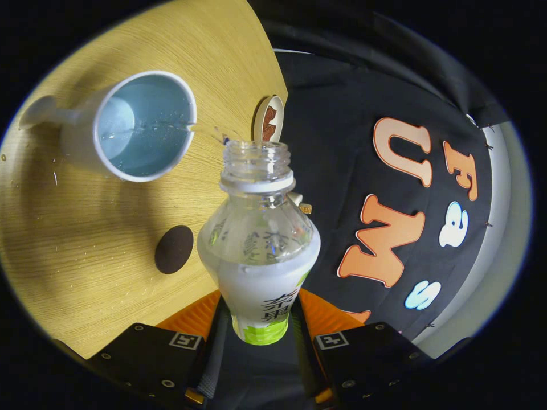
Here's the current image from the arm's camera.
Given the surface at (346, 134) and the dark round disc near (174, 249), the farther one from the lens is the surface at (346, 134).
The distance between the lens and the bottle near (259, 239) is 7.7 cm.
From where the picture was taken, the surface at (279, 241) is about 7.9 cm away.
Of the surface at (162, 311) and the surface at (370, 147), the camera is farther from the surface at (370, 147).
